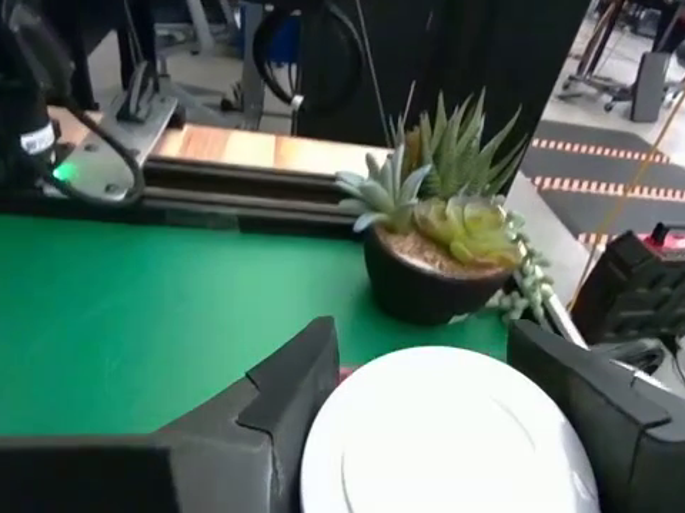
What's the distance from my viewpoint to the spot at column 582, row 248 (feet)? Answer in a sentence.
Answer: It's roughly 6.6ft from the lens.
Would you say the white-capped jar near column 445, row 426 sits under 0.1ft away from the camera?
Answer: No
distance from the spot at column 42, row 190 to the white-capped jar near column 445, row 426 (feet)? Tell me briefly.
Answer: Around 1.1ft, point to point.
